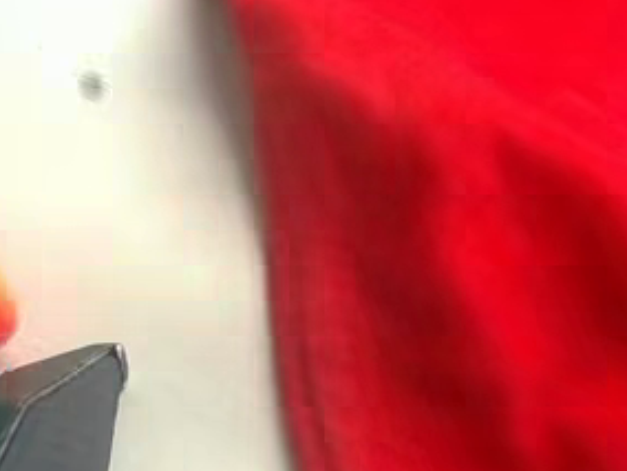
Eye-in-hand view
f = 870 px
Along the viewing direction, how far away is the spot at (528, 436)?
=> Roughly 10.1 centimetres.
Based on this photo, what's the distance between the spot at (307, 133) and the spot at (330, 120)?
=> Somewhere around 0.4 centimetres.
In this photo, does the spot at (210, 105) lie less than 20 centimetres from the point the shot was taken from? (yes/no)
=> Yes
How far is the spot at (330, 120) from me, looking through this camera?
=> It's 11.2 centimetres away.
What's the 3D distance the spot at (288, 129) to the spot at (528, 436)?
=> I get 5.0 centimetres.
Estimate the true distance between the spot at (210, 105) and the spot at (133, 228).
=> That's roughly 2.1 centimetres.
